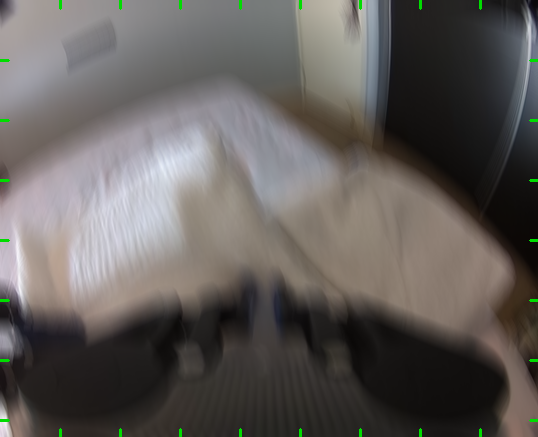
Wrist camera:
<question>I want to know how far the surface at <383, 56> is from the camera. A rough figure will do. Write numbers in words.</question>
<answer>one hundred ten centimetres</answer>
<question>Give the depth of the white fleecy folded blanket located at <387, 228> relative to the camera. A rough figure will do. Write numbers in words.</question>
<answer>twenty-five centimetres</answer>
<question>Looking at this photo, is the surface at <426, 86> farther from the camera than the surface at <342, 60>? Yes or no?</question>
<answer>no</answer>
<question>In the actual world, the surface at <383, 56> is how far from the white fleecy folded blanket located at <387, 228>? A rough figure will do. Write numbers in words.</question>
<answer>one hundred forty-four centimetres</answer>
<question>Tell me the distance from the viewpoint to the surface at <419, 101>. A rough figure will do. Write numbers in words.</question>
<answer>one hundred six centimetres</answer>
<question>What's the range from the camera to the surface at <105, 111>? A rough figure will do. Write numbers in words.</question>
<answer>one hundred forty-nine centimetres</answer>
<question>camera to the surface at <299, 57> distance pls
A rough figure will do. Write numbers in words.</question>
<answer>one hundred seventy-two centimetres</answer>
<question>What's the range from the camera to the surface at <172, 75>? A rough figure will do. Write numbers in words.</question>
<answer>one hundred fifty-two centimetres</answer>
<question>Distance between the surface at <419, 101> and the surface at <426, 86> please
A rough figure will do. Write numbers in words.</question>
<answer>eleven centimetres</answer>
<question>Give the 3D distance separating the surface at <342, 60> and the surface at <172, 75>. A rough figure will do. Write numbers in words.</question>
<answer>one hundred twenty-two centimetres</answer>
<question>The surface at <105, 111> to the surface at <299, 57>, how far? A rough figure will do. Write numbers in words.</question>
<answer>one hundred sixty-one centimetres</answer>
